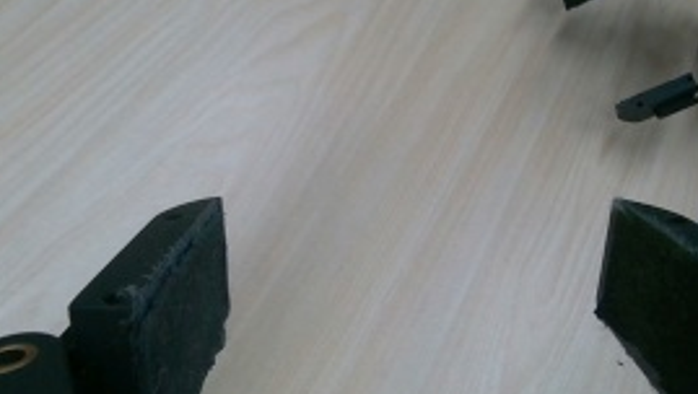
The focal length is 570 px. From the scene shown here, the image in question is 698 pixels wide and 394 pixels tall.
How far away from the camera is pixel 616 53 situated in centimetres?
36.2

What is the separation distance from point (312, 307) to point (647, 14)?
31.7cm

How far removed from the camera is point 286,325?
0.240m

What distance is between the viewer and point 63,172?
24.7 cm

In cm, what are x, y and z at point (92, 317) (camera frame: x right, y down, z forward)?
(-3.0, 1.4, 6.6)

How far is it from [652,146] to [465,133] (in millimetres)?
123

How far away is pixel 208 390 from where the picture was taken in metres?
0.223

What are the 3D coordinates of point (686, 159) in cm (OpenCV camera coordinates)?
(20.6, -2.3, 33.5)

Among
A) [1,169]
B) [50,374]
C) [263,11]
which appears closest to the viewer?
[50,374]

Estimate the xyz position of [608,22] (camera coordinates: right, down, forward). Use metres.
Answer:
(0.175, -0.118, 0.373)

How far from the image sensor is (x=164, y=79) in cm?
27.9

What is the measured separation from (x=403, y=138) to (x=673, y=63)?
0.211m

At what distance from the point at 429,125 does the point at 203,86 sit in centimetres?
11.8

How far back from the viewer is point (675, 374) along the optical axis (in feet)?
0.259

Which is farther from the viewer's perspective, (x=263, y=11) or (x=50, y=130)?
(x=263, y=11)

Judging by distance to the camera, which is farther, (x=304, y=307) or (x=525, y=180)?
(x=525, y=180)

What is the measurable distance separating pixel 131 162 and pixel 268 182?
6.2cm

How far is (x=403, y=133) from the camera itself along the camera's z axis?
29.7 cm

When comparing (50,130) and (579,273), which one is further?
(579,273)

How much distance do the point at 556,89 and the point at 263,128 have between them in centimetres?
18.0

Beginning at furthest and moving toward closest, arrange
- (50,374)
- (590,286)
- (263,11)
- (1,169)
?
(263,11), (590,286), (1,169), (50,374)

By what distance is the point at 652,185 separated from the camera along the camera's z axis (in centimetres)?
32.1

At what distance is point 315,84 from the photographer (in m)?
0.298
